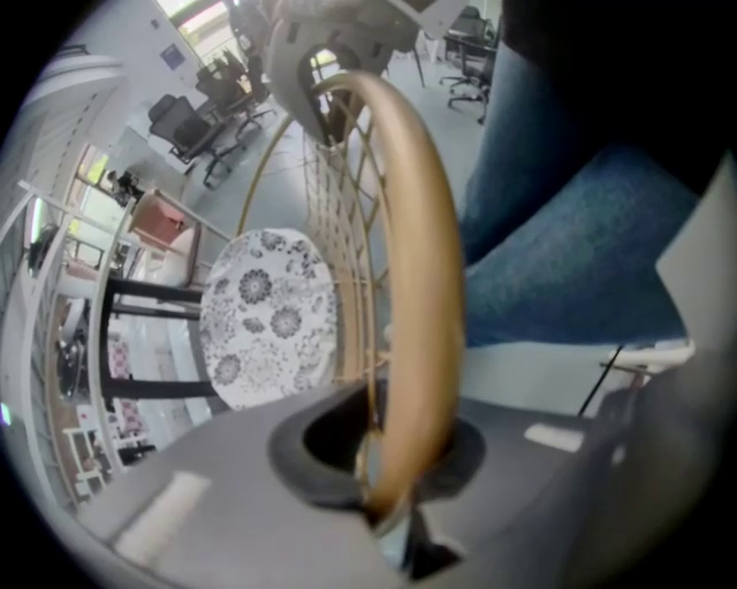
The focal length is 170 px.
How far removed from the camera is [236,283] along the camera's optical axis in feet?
1.21

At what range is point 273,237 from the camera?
0.35m

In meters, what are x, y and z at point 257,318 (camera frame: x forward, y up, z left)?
(0.357, -0.056, 0.260)

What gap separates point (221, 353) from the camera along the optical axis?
0.34 meters

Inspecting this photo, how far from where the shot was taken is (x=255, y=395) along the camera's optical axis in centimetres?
29.9

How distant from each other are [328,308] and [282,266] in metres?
0.15

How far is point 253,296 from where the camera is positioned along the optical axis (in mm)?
363

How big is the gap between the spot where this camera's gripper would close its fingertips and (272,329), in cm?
32.6

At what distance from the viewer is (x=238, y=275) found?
1.210 ft

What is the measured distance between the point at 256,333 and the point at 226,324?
101mm

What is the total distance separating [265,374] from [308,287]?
0.695 ft

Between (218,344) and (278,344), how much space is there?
19.1 cm

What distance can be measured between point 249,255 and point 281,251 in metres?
0.10

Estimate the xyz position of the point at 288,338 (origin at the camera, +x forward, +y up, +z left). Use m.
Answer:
(0.333, -0.093, 0.168)

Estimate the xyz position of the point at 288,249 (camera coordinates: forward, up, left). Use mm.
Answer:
(347, 97, 175)

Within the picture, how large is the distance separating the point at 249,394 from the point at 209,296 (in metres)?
0.28

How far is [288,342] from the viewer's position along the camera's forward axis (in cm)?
33.1

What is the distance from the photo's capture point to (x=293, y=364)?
1.034 ft

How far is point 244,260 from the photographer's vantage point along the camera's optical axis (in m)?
0.36

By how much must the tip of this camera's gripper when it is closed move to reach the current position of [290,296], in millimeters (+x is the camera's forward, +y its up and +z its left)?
(239, 48, 176)
